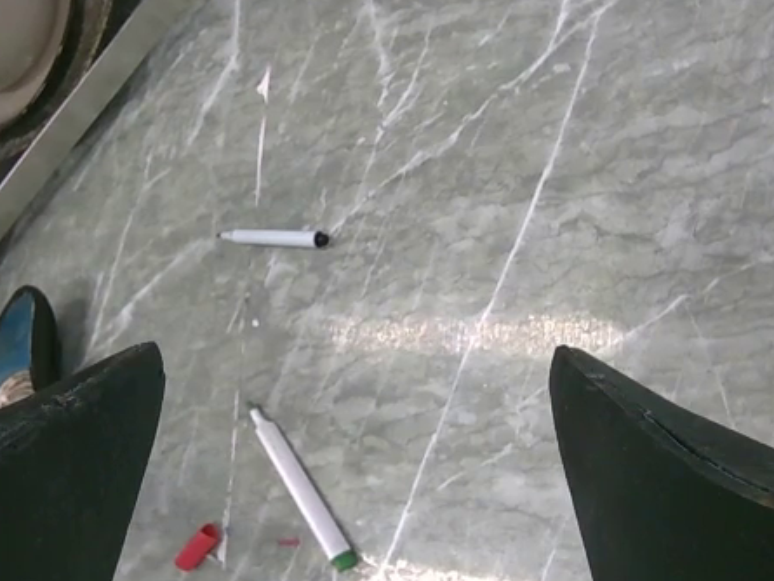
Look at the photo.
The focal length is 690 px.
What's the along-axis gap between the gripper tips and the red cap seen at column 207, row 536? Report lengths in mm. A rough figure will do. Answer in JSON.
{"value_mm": 61}

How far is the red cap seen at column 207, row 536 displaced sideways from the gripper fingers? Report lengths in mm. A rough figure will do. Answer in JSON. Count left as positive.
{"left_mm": 96}

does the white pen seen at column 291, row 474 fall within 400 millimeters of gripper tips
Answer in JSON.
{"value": true}

